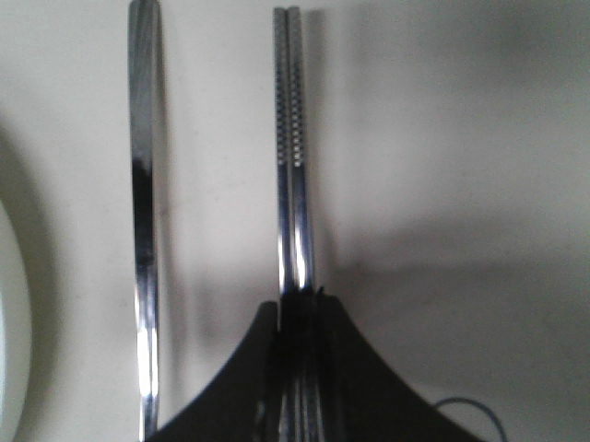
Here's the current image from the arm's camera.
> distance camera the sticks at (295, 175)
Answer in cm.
13.0
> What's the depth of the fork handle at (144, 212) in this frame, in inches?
5.5
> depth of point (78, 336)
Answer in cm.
15.0
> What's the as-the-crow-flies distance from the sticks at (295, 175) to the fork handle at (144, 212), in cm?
4.9
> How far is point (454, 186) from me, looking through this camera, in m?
0.125
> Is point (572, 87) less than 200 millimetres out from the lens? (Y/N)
Y.
